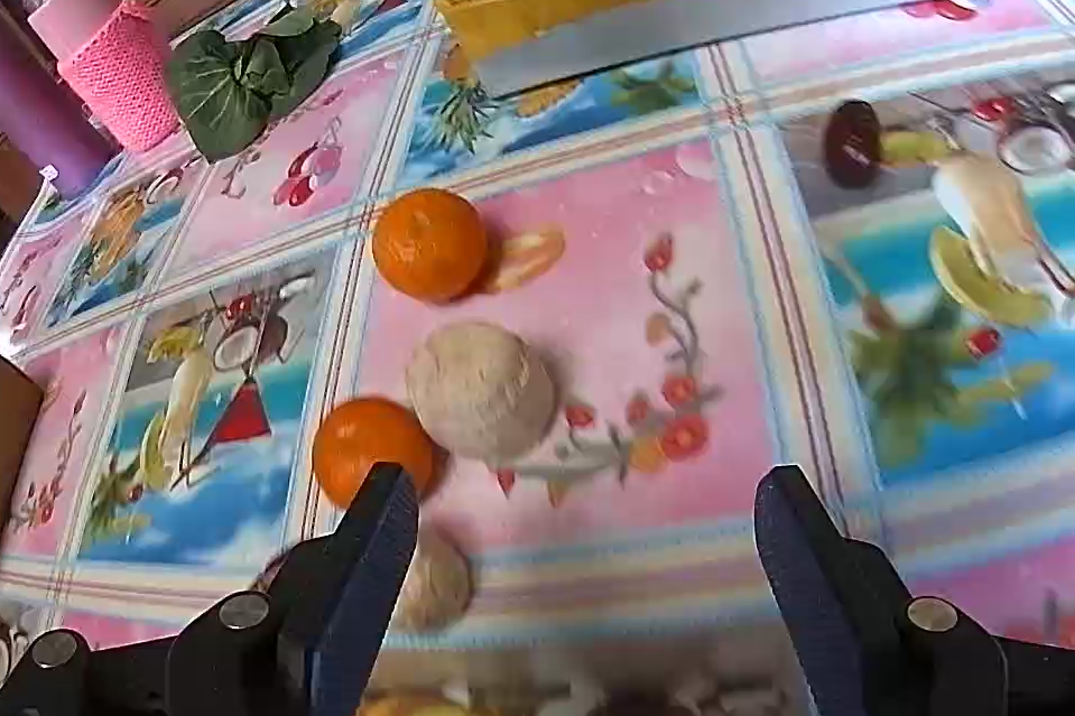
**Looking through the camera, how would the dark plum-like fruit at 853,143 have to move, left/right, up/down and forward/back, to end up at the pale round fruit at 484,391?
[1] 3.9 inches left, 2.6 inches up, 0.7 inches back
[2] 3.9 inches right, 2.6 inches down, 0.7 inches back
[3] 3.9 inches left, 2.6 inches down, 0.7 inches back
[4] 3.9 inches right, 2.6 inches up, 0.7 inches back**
3

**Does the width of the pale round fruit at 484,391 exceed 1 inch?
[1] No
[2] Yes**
2

